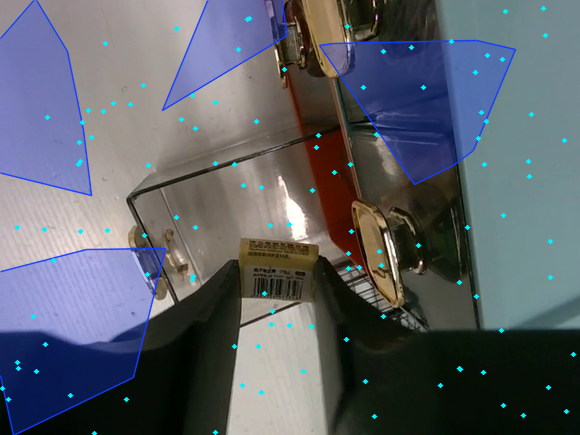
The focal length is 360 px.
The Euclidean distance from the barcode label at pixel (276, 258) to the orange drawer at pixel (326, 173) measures 100 mm.
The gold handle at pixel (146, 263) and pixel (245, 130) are 95 mm apart.
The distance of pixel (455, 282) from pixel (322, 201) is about 136 mm.
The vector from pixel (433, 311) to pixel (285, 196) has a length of 128 mm.
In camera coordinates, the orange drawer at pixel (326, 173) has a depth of 225 mm.
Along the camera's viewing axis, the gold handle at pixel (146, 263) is 171 mm out.
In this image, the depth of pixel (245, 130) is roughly 214 mm.
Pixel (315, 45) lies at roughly 113 mm from the camera.
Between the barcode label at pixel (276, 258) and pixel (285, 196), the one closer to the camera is the barcode label at pixel (276, 258).
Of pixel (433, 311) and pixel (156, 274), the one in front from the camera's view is pixel (433, 311).
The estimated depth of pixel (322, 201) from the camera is 236 mm.
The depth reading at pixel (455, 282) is 106 mm.
